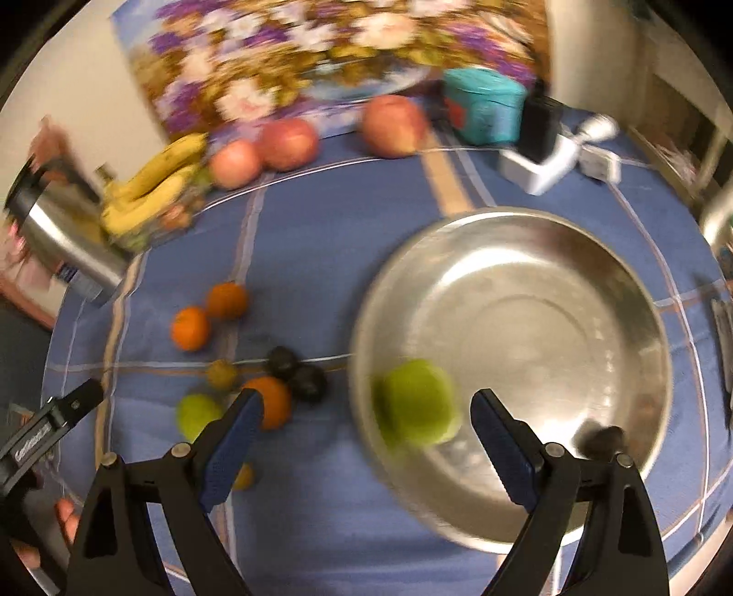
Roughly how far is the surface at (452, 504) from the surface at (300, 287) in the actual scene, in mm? 195 mm
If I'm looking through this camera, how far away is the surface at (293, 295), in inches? 9.0 in
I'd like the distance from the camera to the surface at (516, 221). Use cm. 18.6 cm
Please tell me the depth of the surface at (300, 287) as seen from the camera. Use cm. 22.9 cm
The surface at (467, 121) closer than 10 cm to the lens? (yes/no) No
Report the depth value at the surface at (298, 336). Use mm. 211 mm
